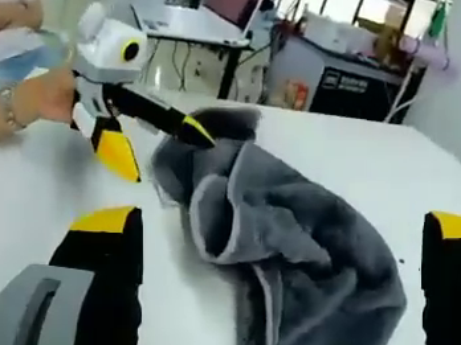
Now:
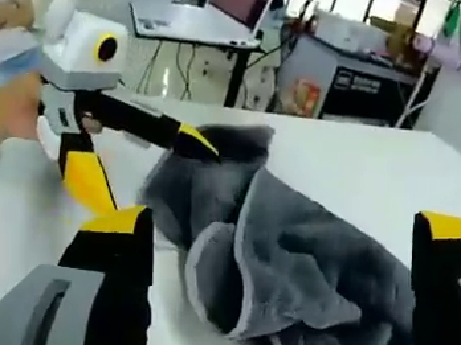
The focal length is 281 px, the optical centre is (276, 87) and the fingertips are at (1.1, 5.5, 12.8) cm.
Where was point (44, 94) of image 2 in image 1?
[78, 85]
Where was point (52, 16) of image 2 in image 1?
[86, 21]
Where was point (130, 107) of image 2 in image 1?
[145, 99]
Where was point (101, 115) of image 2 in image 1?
[119, 104]
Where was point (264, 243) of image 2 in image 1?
[251, 195]
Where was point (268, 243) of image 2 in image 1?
[255, 195]
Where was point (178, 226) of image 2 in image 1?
[181, 186]
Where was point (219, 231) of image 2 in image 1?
[216, 179]
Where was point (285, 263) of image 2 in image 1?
[268, 211]
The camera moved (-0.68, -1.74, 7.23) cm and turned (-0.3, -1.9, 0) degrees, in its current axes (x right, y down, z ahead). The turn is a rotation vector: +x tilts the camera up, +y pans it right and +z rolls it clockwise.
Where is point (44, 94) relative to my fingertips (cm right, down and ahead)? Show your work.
In image 1: (78, 85)
Lens distortion: too large to triangulate
Depth: about 16.7 cm
Right of the camera: about -18.6 cm
Down from the camera: about 0.5 cm
Offset = (right, down, depth) - fingertips = (-18.6, 0.5, 16.7) - (1.1, 5.5, 12.8) = (-19.7, -5.0, 3.9) cm
Is that point where the fingertips would close? no
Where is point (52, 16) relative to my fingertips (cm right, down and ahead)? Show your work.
In image 1: (86, 21)
Lens distortion: too large to triangulate
Depth: about 17.6 cm
Right of the camera: about -19.1 cm
Down from the camera: about -6.1 cm
Offset = (right, down, depth) - fingertips = (-19.1, -6.1, 17.6) - (1.1, 5.5, 12.8) = (-20.2, -11.6, 4.8) cm
Is that point where the fingertips would close? no
